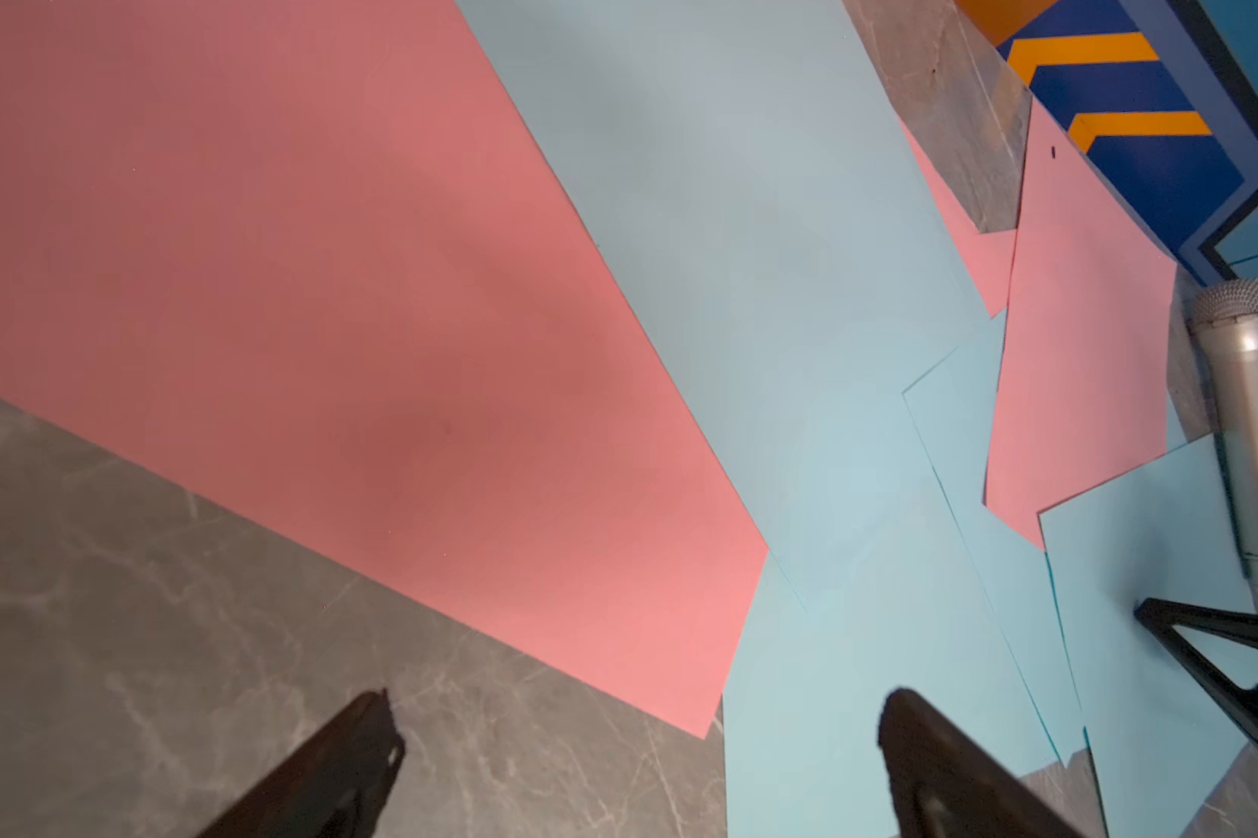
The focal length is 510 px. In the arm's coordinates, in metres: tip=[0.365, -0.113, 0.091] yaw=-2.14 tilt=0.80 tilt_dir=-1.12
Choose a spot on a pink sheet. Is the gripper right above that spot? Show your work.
Pink sheet: at (263, 261)
Where the gripper would land: (531, 645)
Gap right in the image ~ -0.078 m
Gap up in the image ~ 0.102 m
Image right, in the arm's axes = (cos(yaw), sin(yaw)) = (cos(-2.14), sin(-2.14)) = (-0.539, -0.842)
Image up, in the arm's axes = (-sin(yaw), cos(yaw)) = (0.842, -0.539)
Move = gap right * image right + gap up * image up = -0.078 * (-0.539, -0.842) + 0.102 * (0.842, -0.539) = (0.128, 0.011) m
Goal = tip + move = (0.365, -0.113) + (0.128, 0.011) = (0.493, -0.102) m
Distance to move = sqrt(0.128**2 + 0.011**2) = 0.128 m
Lined up (within 0.02 m)? 0.128 >= 0.02, so no
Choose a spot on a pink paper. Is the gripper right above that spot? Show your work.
Pink paper: at (1080, 426)
Where the gripper would land: (531, 645)
Gap right in the image ~ 0.359 m
Gap up in the image ~ 0.093 m
Image right, in the arm's axes = (cos(yaw), sin(yaw)) = (cos(-2.14), sin(-2.14)) = (-0.539, -0.842)
Image up, in the arm's axes = (-sin(yaw), cos(yaw)) = (0.842, -0.539)
Move = gap right * image right + gap up * image up = 0.359 * (-0.539, -0.842) + 0.093 * (0.842, -0.539) = (-0.115, -0.352) m
Goal = tip + move = (0.365, -0.113) + (-0.115, -0.352) = (0.250, -0.465) m
Distance to move = sqrt((-0.115)**2 + (-0.352)**2) = 0.370 m
Lined up (within 0.02 m)? 0.370 >= 0.02, so no
